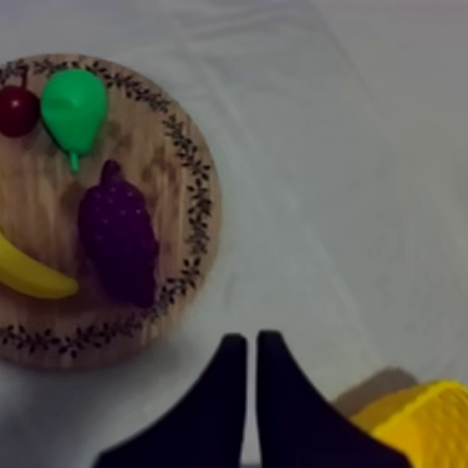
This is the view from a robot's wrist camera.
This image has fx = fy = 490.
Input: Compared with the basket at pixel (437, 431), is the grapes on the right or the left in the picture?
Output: left
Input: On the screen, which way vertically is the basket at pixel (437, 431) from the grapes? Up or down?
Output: down
